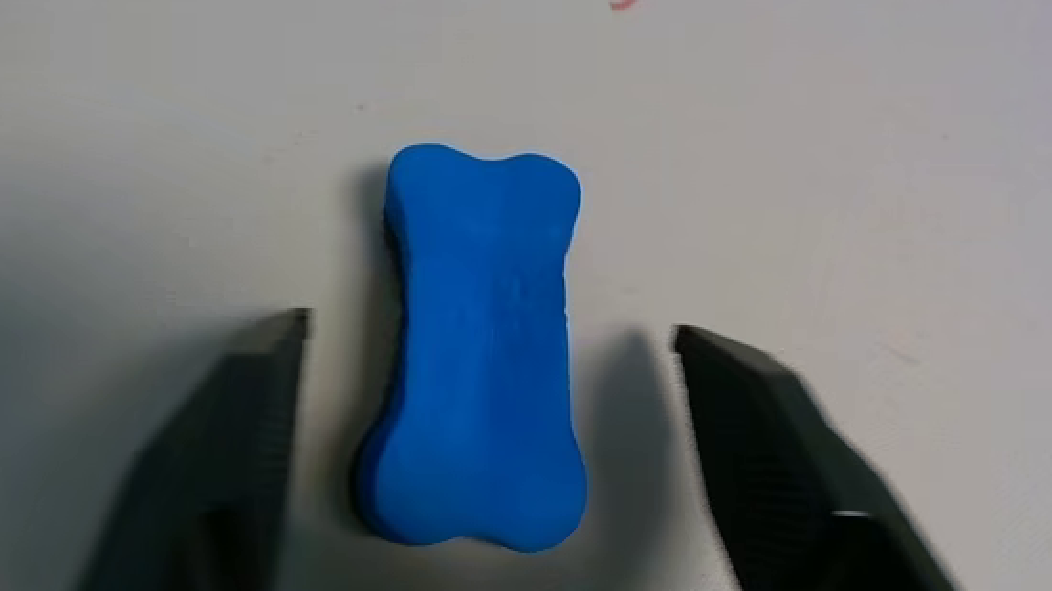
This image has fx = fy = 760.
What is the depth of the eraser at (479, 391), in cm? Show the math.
True span ≈ 6.7 cm
Edges: (465, 538), (502, 159)
Apparent span = √((502 - 465)² + (538 - 159)²) = 381 px
Depth = focal length × true span / apparent span = 760 × 6.7 / 381 = 13.4 cm
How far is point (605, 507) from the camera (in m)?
0.144
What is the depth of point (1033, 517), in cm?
15.8
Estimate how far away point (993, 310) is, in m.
0.166
